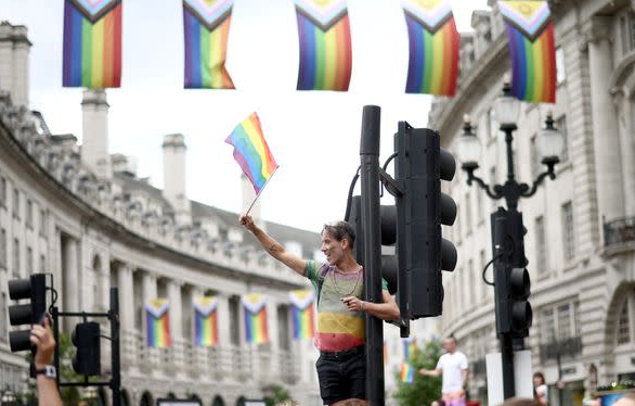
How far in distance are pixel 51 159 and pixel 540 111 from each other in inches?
1275

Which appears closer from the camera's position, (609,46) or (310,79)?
(310,79)

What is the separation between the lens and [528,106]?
5377cm

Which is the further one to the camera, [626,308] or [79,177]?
[79,177]

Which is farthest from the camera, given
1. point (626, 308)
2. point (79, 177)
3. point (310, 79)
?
point (79, 177)

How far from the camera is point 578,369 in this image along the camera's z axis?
159 feet

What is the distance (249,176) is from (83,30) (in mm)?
12061

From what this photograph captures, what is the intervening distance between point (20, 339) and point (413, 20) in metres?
12.9

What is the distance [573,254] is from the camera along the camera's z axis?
49.9 metres

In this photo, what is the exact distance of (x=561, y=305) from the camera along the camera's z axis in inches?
2027

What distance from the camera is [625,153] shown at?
45.6 m

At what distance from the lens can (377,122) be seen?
10.7m

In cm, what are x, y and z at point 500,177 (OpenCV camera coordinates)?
(773, -108, 6003)

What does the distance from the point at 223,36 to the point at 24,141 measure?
46.1 meters

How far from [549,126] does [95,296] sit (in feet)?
188

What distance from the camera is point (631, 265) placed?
143 ft

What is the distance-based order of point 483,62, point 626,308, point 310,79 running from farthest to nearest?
1. point 483,62
2. point 626,308
3. point 310,79

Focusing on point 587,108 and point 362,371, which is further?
point 587,108

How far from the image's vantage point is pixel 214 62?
2298cm

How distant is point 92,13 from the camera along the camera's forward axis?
23.1 meters

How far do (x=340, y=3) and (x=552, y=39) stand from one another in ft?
19.7

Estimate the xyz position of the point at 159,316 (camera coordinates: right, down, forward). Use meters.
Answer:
(-7.50, 5.38, 66.94)

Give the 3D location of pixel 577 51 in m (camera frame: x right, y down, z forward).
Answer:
(8.71, -5.07, 47.72)
